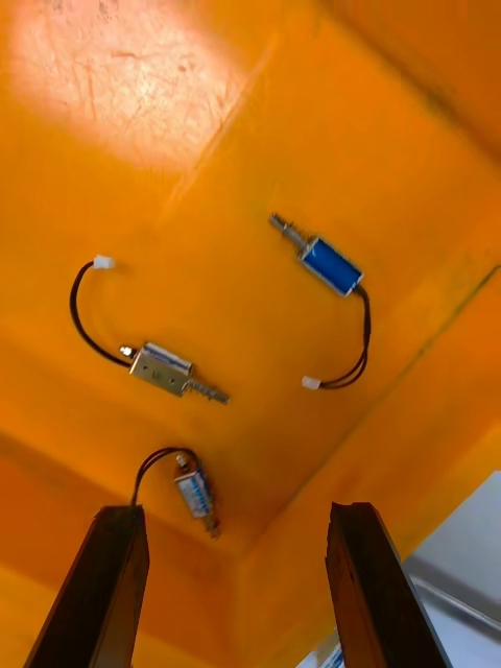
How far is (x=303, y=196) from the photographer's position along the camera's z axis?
0.650 ft

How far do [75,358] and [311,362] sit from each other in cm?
12.7

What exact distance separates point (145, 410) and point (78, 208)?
112 millimetres

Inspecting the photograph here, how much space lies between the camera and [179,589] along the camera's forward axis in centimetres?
22.1

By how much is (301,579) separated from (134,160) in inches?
8.68

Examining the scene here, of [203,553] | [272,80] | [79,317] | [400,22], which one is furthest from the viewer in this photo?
[203,553]

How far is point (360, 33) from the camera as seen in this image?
0.178 m

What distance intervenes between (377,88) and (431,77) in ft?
0.074

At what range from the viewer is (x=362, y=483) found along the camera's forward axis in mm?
207

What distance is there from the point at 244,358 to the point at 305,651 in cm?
14.4

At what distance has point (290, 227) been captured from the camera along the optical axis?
19.8 cm

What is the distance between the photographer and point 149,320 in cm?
21.4

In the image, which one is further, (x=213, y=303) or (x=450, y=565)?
(x=450, y=565)

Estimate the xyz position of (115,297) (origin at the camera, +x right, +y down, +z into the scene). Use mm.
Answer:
(-64, -13, 210)

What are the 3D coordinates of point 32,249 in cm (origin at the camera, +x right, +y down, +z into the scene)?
(-10.3, -3.7, 20.2)

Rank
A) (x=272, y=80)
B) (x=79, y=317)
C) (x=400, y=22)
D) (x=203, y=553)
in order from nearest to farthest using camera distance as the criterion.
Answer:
1. (x=400, y=22)
2. (x=272, y=80)
3. (x=79, y=317)
4. (x=203, y=553)

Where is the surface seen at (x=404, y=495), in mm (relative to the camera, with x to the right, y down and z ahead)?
(73, 76, 181)

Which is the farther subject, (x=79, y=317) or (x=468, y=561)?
(x=468, y=561)

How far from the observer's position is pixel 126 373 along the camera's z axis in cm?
22.2

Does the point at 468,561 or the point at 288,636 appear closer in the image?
the point at 288,636

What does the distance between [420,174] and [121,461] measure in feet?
0.728

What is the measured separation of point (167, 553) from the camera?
235 millimetres

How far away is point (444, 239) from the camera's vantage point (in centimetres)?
20.6
